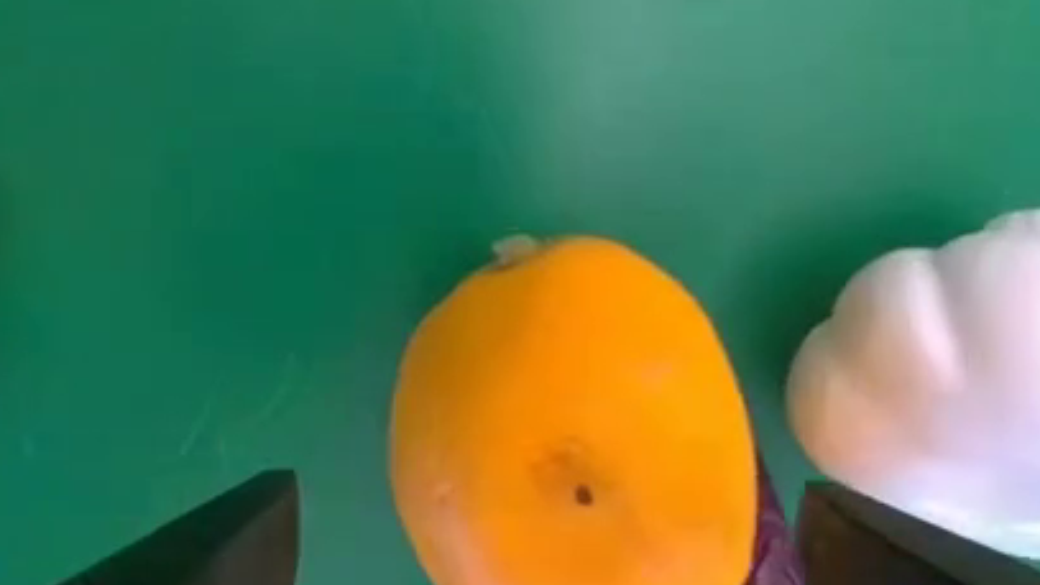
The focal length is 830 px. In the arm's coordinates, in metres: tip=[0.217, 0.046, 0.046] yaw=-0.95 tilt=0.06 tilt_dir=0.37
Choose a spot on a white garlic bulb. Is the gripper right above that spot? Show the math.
White garlic bulb: at (1015, 389)
Spot straight below the gripper: (564, 506)
Error right in the image ~ 0.065 m
Error up in the image ~ 0.013 m
Image right, in the arm's axes = (cos(yaw), sin(yaw)) = (cos(-0.95), sin(-0.95)) = (0.582, -0.813)
Image up, in the arm's axes = (-sin(yaw), cos(yaw)) = (0.813, 0.582)
Move = error right * image right + error up * image up = 0.065 * (0.582, -0.813) + 0.013 * (0.813, 0.582) = (0.048, -0.045) m
New position = tip + move = (0.217, 0.046) + (0.048, -0.045) = (0.265, 0.001) m
Length of the move = sqrt(0.048**2 + (-0.045)**2) = 0.066 m
Lined up (within 0.02 m)? 0.066 >= 0.02, so no
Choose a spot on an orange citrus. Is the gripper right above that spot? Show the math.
Orange citrus: at (573, 458)
Spot straight below the gripper: (564, 506)
Error right in the image ~ 0.000 m
Error up in the image ~ 0.011 m
Image right, in the arm's axes = (cos(yaw), sin(yaw)) = (cos(-0.95), sin(-0.95)) = (0.582, -0.813)
Image up, in the arm's axes = (-sin(yaw), cos(yaw)) = (0.813, 0.582)
Move = error right * image right + error up * image up = 0.000 * (0.582, -0.813) + 0.011 * (0.813, 0.582) = (0.009, 0.006) m
New position = tip + move = (0.217, 0.046) + (0.009, 0.006) = (0.226, 0.052) m
Length of the move = sqrt(0.009**2 + 0.006**2) = 0.011 m
Lined up (within 0.02 m)? 0.011 < 0.02, so yes
